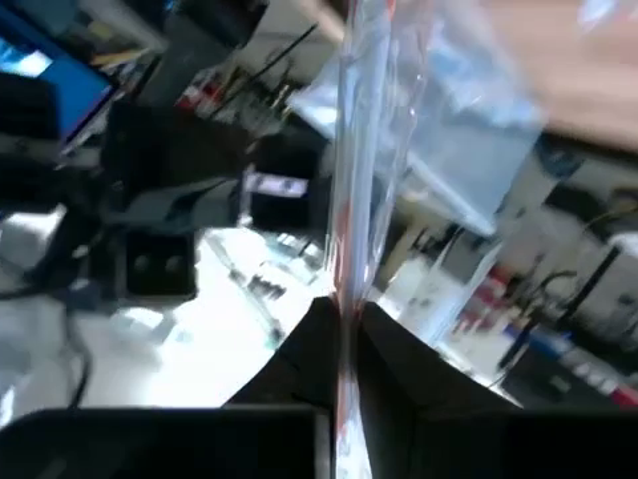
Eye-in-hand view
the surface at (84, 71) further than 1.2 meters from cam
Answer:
no
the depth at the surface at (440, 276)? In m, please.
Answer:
about 4.686 meters
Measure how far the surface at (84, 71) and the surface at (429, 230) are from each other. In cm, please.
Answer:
about 451.8 centimeters
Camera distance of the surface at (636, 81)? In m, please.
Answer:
about 0.364 meters
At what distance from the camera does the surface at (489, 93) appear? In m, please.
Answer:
about 0.487 meters
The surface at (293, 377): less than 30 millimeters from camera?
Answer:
no
